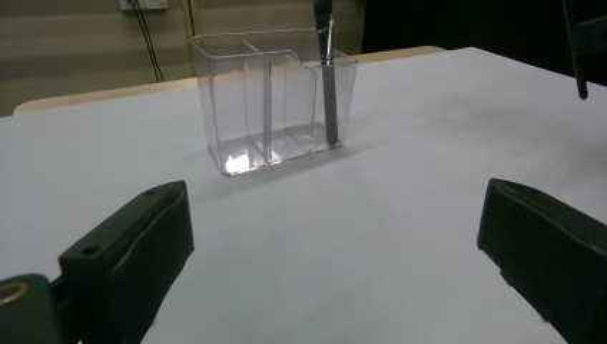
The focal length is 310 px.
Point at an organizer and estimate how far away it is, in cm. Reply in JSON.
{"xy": [264, 72], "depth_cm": 22.7}
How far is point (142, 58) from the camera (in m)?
1.296
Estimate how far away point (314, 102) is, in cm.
26.5
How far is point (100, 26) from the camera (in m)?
1.170
